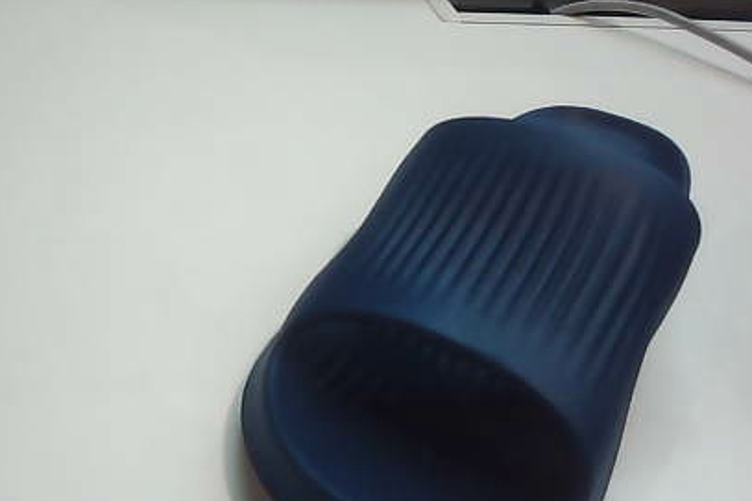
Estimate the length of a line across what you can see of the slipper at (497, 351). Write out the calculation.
Physical span ~ 9.8 cm
Opposite edges: (311, 283), (628, 400)
Span in the image = sqrt((628 - 311)**2 + (400 - 283)**2) = 338 px
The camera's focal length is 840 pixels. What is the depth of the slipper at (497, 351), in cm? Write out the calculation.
Depth = focal length * physical span / span in the image = 840 * 9.8 / 338 = 24.4 cm
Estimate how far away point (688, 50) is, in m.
0.559
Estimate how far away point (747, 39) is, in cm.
58.7
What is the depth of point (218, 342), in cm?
29.8
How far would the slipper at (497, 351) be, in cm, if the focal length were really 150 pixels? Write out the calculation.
Depth = focal length * physical span / span in the image = 150 * 9.8 / 338 = 4.3 cm
